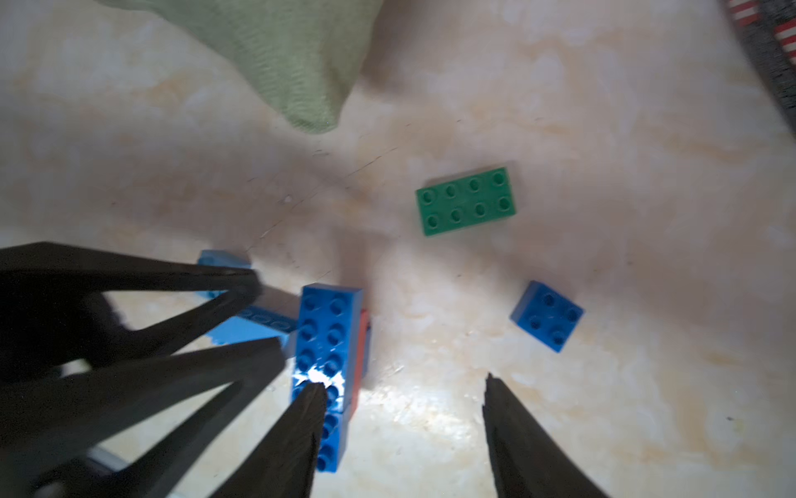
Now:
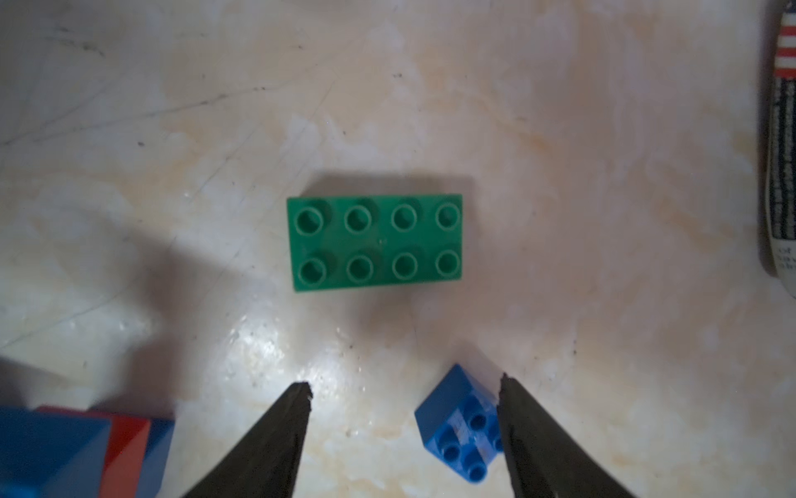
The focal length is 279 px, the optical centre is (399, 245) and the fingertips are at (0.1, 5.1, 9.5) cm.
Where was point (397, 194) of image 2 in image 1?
[468, 176]
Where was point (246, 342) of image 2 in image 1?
[401, 278]
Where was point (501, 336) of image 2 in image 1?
[562, 257]
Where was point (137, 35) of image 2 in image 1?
[343, 143]
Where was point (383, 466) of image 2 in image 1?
[495, 358]
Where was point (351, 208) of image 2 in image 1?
[446, 186]
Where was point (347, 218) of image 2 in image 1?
[445, 191]
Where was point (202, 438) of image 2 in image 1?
[385, 338]
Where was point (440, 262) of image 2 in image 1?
[499, 204]
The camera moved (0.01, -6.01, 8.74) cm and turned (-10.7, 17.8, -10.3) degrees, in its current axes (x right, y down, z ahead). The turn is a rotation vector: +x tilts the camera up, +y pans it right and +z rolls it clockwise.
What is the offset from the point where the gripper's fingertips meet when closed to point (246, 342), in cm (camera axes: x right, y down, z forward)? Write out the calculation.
In image 1: (401, 278)
Lens distortion: small
Corrected for the turn = (401, 278) rotated by (10.7, -17.8, 10.3) degrees = (311, 218)
Shift in y = 218 - 342 = -124 px
Pixels from centre = 218 - 245 = -27 px
Depth = (focal length * move down - pixels from centre * move ahead) / shift = (279 * (-6.01) - (-27) * 8.74) / (-124) = (-1676.79 - (-235.98)) / (-124) = -1440.81 / (-124) = 11.6 cm
Right of the camera ~ -6.4 cm
Down from the camera ~ 3.8 cm
From the fingertips = (right, down, depth) - fingertips = (-6.4, 3.8, 11.6) - (0.1, 5.1, 9.5) = (-6.5, -1.3, 2.1) cm
Between the fingers? no
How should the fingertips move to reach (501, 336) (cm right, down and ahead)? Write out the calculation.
In image 1: (562, 257)
Lens distortion: small
Corrected for the turn = (562, 257) rotated by (10.7, -17.8, 10.3) degrees = (461, 225)
Shift in y = 225 - 336 = -111 px
Pixels from centre = 225 - 245 = -20 px
Depth = (focal length * move down - pixels from centre * move ahead) / shift = (279 * (-6.01) - (-20) * 8.74) / (-111) = (-1676.79 - (-174.8)) / (-111) = -1501.99 / (-111) = 13.5 cm
Right of the camera ~ 4.9 cm
Down from the camera ~ 4.1 cm
From the fingertips = (right, down, depth) - fingertips = (4.9, 4.1, 13.5) - (0.1, 5.1, 9.5) = (4.8, -1.0, 4.0) cm
Between the fingers? no
